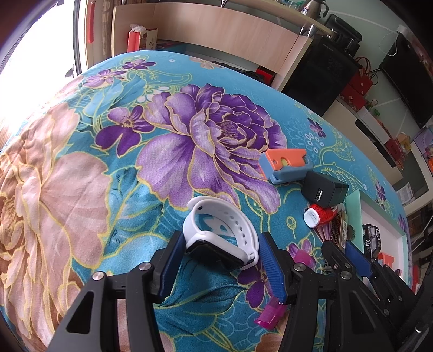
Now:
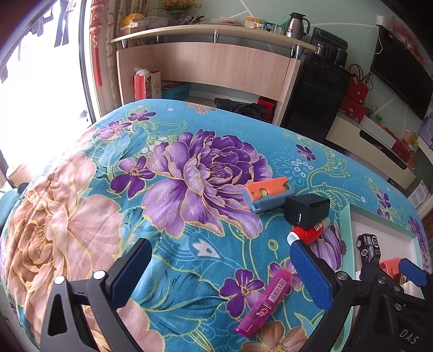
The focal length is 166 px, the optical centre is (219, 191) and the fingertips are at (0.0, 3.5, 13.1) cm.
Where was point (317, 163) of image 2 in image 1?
[327, 141]
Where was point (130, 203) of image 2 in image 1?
[120, 162]
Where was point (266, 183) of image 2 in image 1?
[287, 153]
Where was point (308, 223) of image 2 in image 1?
[329, 202]
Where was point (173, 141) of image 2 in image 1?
[176, 92]
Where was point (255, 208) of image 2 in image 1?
[276, 178]
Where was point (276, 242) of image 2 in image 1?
[294, 220]
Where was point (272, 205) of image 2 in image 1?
[292, 177]
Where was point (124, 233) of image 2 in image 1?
[113, 203]
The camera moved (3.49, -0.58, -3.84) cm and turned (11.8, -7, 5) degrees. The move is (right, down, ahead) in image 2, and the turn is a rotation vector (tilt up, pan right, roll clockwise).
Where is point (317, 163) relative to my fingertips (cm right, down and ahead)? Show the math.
In image 1: (327, 141)
Lens distortion: too large to triangulate
Estimated depth ≈ 28.2 cm
Right of the camera ≈ 19.2 cm
Down from the camera ≈ -5.4 cm
From the fingertips = (right, down, depth) − fingertips = (19.2, -5.4, 28.2) − (0.0, 3.5, 13.1) = (19.2, -8.9, 15.1) cm
Between the fingers? no
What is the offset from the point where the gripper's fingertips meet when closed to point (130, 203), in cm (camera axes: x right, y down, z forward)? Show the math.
In image 1: (120, 162)
Lens distortion: noticeable, but triangulation still works here
With the camera's turn undone = (120, 162) rotated by (-11.8, 7, -5) degrees = (146, 204)
Disparity in x = 146 − 130 = 16 px
Pixels from centre = 146 − 219 = -73 px
Depth = (focal length × move right − pixels from centre × move ahead) / disparity = (166 × 3.49 − (-73) × (-3.84)) / 16 = (579.34 − 280.32) / 16 = 299.02 / 16 = 18.7 cm
Right of the camera ≈ -11.2 cm
Down from the camera ≈ 1.6 cm
From the fingertips = (right, down, depth) − fingertips = (-11.2, 1.6, 18.7) − (0.0, 3.5, 13.1) = (-11.2, -1.9, 5.6) cm
Between the fingers? no
